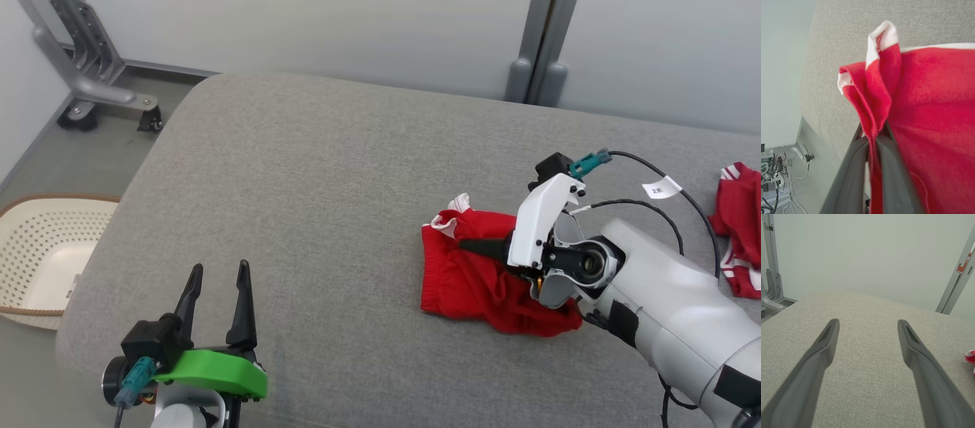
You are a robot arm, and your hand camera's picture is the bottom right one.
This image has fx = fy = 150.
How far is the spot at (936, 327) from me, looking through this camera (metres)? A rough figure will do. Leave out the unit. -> 0.39
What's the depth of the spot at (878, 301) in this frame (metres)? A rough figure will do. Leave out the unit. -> 0.47
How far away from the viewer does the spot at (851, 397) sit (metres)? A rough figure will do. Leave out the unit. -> 0.21
